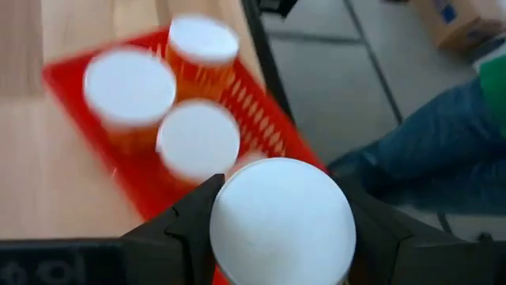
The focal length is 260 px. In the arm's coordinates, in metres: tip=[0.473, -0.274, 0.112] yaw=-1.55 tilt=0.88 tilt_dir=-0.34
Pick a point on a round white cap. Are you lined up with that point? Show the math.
Round white cap: at (283, 236)
Spot straight below the gripper: (278, 189)
Gap right in the picture ≈ -0.011 m
Gap up in the picture ≈ -0.022 m
Picture right, in the arm's axes = (cos(yaw), sin(yaw)) = (cos(-1.55), sin(-1.55)) = (0.021, -1.000)
Picture up, in the arm's axes = (-sin(yaw), cos(yaw)) = (1.000, 0.021)
Move = gap right × picture right + gap up × picture up = -0.011 × (0.021, -1.000) + (-0.022) × (1.000, 0.021) = (-0.022, 0.011) m
New position = tip + move = (0.473, -0.274) + (-0.022, 0.011) = (0.451, -0.263) m
Length of the move = √((-0.022)² + 0.011²) = 0.025 m
Lined up (within 0.02 m)? 0.025 ≥ 0.02, so no
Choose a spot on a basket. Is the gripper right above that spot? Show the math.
Basket: at (269, 135)
Spot straight below the gripper: (278, 189)
Gap right in the picture ≈ 0.024 m (measured parallel to the ground, though from here the point appears left of the landing spot)
Gap up in the picture ≈ 0.058 m
Picture right, in the arm's axes = (cos(yaw), sin(yaw)) = (cos(-1.55), sin(-1.55)) = (0.021, -1.000)
Picture up, in the arm's axes = (-sin(yaw), cos(yaw)) = (1.000, 0.021)
Move = gap right × picture right + gap up × picture up = 0.024 × (0.021, -1.000) + 0.058 × (1.000, 0.021) = (0.059, -0.023) m
New position = tip + move = (0.473, -0.274) + (0.059, -0.023) = (0.532, -0.297) m
Length of the move = √(0.059² + (-0.023)²) = 0.063 m
Lined up (within 0.02 m)? 0.063 ≥ 0.02, so no
